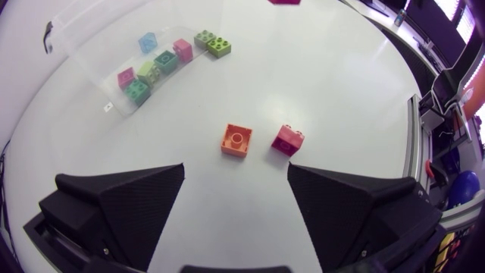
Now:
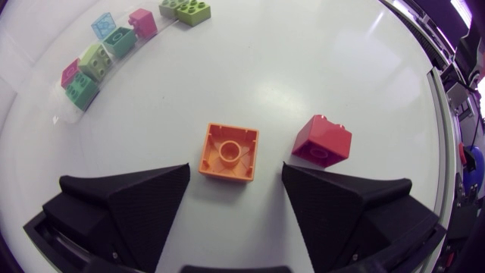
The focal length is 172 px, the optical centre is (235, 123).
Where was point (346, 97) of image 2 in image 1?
[314, 116]
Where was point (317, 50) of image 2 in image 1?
[300, 82]
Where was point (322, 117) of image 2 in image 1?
[288, 126]
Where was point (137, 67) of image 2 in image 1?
[179, 82]
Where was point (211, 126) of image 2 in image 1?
[228, 125]
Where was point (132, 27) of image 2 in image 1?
[175, 53]
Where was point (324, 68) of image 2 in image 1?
[303, 96]
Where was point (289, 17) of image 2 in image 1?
[286, 54]
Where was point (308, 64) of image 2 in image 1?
[291, 93]
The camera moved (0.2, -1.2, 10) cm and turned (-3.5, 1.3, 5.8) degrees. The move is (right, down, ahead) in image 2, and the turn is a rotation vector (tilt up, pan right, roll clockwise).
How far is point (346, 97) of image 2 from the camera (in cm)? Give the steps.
Match in image 1: (314, 116)
Lens distortion: too large to triangulate
Depth ~ 14.8 cm
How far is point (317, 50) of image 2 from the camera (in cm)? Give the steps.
Match in image 1: (300, 82)
Lens distortion: too large to triangulate
Depth ~ 17.5 cm
